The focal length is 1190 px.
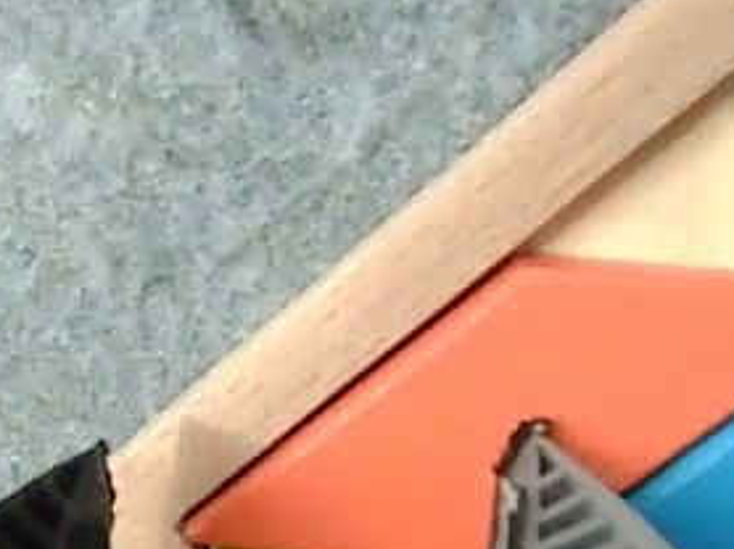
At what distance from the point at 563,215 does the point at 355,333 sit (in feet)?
0.081

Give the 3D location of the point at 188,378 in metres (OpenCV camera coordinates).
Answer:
(-0.021, 0.012, 0.137)

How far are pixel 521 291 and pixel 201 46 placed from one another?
0.142 feet

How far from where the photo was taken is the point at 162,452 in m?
0.130

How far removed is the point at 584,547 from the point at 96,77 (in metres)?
0.071

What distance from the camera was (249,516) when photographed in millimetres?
131

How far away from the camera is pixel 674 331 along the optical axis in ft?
0.414

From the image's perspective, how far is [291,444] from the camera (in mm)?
130

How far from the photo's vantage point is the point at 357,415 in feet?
0.422

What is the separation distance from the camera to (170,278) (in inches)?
5.33

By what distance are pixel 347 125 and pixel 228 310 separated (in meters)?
0.025

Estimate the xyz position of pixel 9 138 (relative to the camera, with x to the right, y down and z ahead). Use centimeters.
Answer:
(-4.1, -1.6, 13.3)

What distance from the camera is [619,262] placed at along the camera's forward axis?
0.429 feet

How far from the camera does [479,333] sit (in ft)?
0.416

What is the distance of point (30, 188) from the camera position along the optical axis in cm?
13.4

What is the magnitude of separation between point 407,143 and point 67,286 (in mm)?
42

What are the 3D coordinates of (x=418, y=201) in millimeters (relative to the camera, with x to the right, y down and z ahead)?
(5, -7, 125)
